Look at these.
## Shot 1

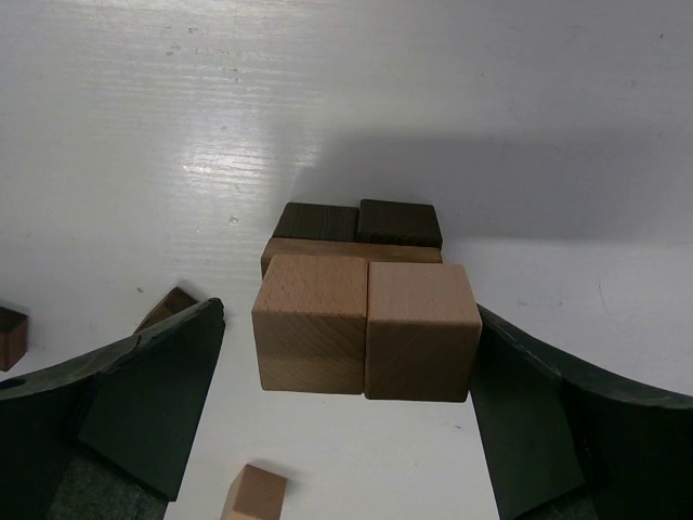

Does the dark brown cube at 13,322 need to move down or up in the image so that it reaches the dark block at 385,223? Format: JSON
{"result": "up"}

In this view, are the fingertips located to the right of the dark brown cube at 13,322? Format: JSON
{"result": true}

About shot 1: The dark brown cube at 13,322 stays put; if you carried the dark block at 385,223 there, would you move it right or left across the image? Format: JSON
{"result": "left"}

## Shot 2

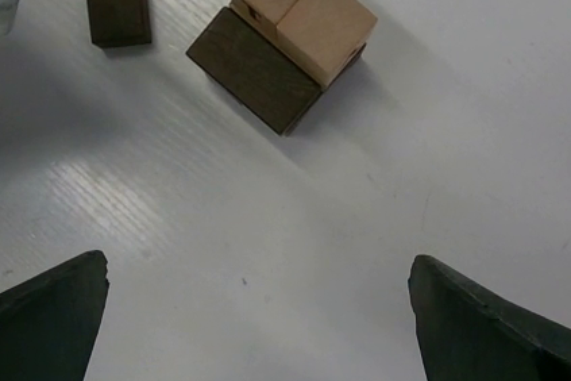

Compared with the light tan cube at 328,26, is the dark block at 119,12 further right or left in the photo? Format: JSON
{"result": "left"}

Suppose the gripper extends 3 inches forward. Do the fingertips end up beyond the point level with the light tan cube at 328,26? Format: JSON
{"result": false}

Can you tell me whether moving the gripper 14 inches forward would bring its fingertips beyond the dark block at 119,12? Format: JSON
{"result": true}

